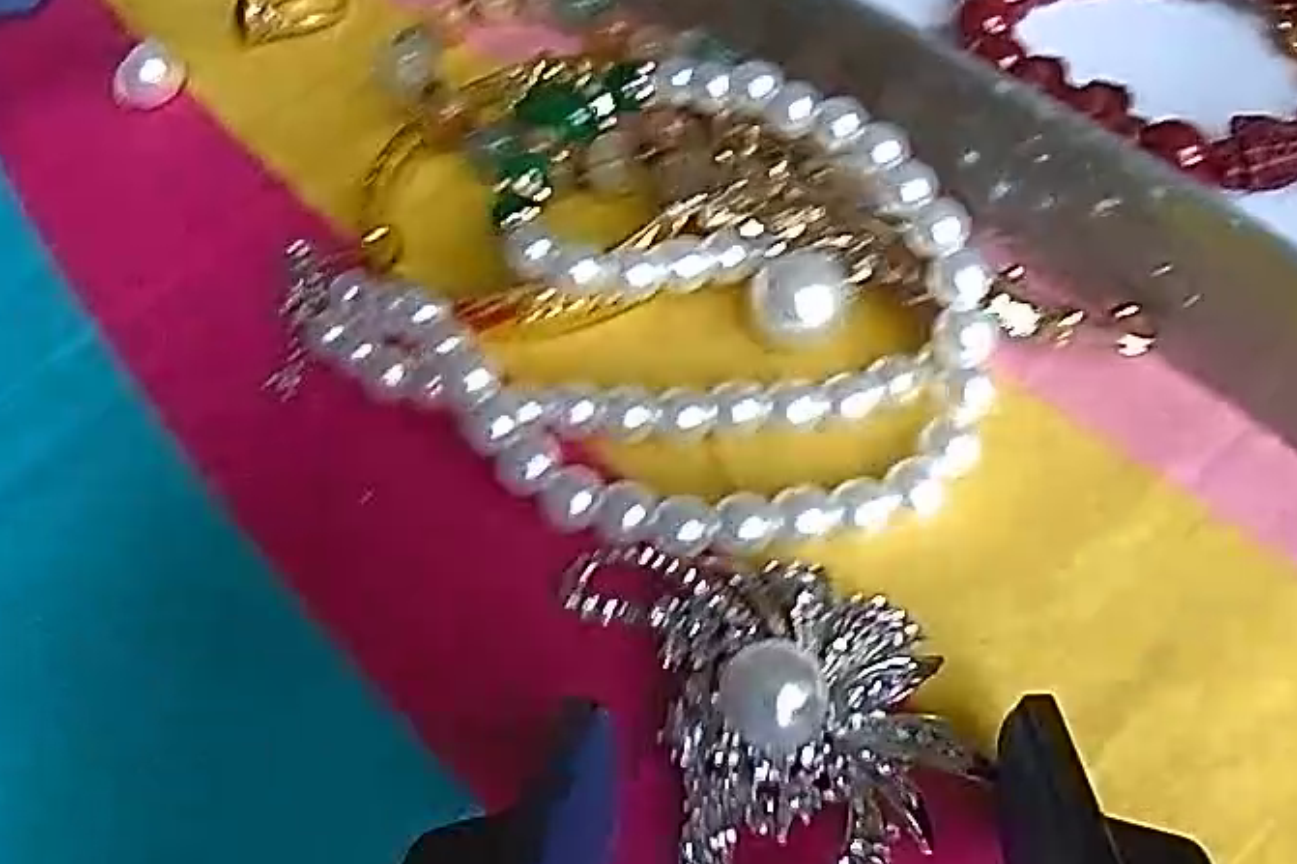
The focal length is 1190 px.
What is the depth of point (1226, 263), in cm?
14.4
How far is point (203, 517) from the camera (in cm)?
15.5
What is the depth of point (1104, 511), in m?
0.15
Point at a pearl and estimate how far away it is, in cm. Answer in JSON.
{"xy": [768, 687], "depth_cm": 13.0}
